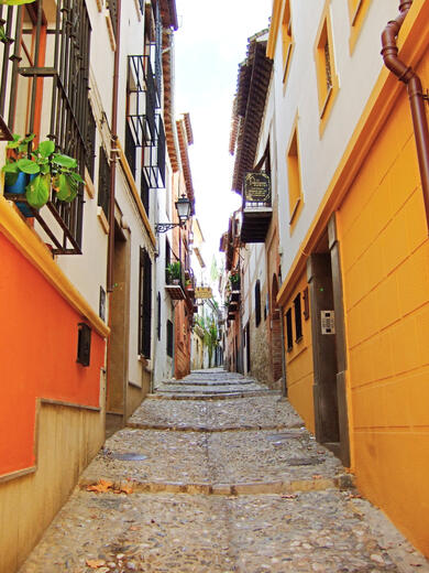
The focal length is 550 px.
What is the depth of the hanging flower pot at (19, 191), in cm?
338.7
